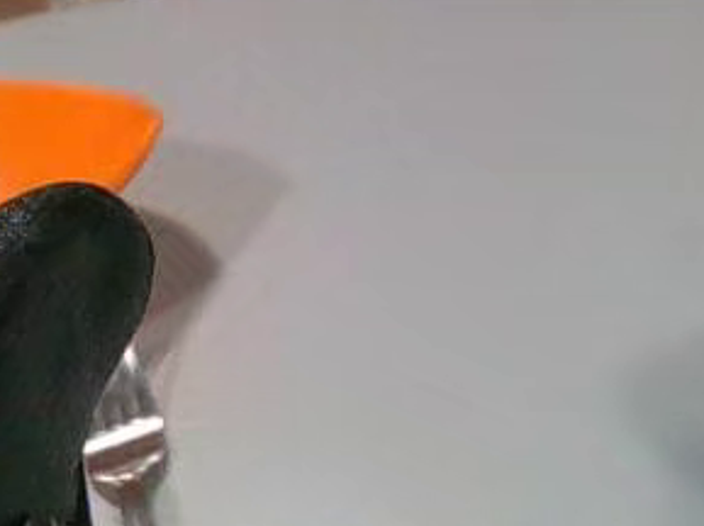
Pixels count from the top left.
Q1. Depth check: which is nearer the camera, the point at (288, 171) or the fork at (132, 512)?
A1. fork at (132, 512)

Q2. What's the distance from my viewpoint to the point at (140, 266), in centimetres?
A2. 10.1

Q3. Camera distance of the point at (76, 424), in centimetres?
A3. 8.5

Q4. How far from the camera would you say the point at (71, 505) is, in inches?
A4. 3.4

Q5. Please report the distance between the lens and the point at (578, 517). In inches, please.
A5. 10.7

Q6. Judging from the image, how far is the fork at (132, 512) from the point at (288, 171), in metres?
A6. 0.203

